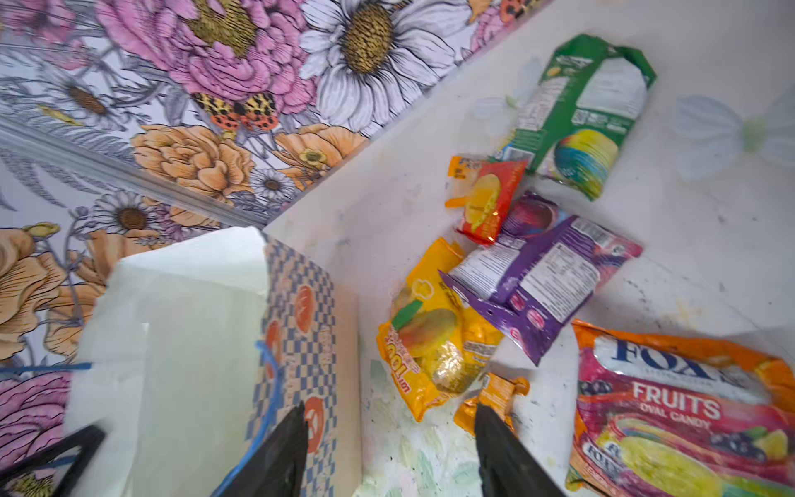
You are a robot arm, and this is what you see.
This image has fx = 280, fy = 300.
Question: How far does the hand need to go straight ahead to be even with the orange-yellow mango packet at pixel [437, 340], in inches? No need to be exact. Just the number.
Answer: 7

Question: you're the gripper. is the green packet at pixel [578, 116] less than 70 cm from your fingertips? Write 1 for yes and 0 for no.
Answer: 1

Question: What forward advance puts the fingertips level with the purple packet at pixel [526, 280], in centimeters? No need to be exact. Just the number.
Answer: 18

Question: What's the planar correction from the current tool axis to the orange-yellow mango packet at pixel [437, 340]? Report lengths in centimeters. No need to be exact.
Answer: 6 right, then 13 down

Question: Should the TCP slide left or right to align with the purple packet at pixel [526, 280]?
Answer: right

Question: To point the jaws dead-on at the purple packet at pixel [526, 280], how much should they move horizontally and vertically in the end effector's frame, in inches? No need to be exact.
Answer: 5 right, then 2 down

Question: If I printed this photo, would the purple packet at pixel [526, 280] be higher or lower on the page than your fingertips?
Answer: higher

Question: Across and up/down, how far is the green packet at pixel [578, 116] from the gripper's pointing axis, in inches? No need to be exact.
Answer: 8 right, then 3 up

